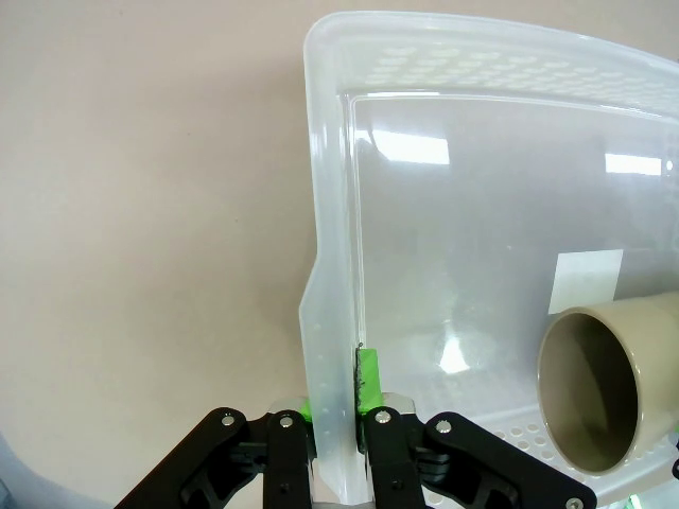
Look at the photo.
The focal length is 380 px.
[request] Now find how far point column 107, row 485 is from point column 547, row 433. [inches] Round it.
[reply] 16
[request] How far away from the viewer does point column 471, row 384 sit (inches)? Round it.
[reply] 8
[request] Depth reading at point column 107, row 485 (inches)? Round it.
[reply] 12
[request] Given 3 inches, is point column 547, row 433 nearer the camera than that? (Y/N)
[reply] N
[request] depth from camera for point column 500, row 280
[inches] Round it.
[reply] 8
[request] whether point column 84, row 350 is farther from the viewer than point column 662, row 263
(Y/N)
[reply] Y
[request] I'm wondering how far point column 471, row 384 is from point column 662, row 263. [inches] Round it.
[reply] 6
